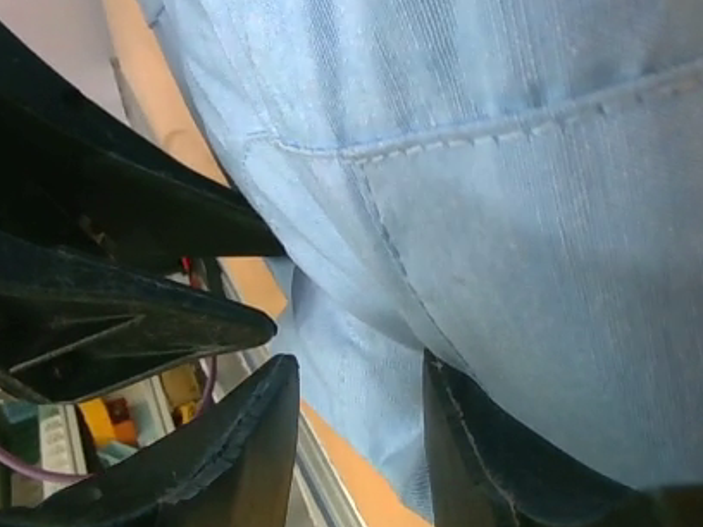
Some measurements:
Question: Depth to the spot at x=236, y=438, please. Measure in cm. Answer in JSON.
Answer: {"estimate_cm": 9.4}

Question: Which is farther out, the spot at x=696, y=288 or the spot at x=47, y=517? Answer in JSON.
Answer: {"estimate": "spot at x=696, y=288"}

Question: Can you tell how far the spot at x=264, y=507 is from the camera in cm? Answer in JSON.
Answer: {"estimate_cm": 10.2}

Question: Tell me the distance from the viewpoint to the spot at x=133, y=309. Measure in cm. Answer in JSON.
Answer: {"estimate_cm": 19.4}

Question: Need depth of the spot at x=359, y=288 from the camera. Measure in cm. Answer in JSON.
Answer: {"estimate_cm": 14.9}

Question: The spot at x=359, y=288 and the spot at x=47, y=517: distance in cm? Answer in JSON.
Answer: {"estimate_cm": 9.3}

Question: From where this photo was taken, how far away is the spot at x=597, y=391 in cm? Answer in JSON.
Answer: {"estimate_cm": 9.7}

